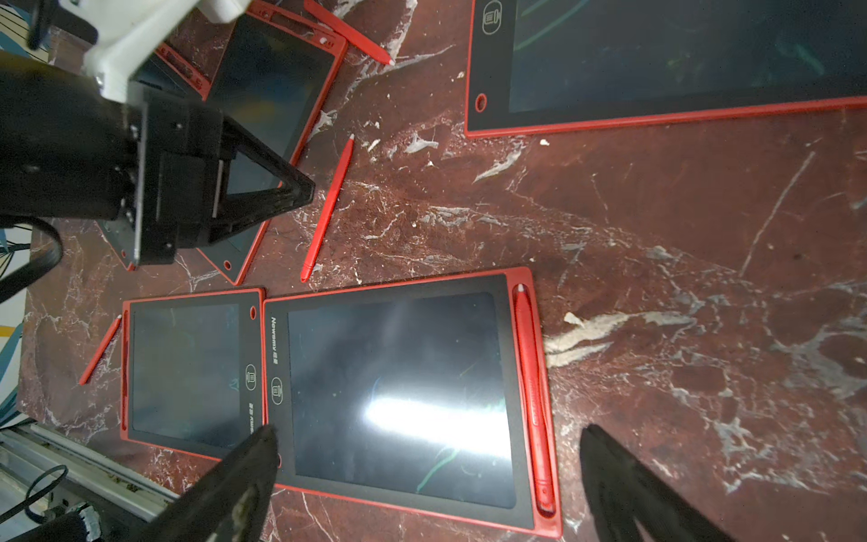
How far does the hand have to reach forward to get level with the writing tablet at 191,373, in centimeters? Along where the gripper points, the separation between its tips and the writing tablet at 191,373 is 16.0 centimeters.
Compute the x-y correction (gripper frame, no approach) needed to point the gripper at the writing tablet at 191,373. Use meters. To line the gripper up with the writing tablet at 191,373 in its own frame, it should move 0.233 meters to the left and 0.134 meters down.
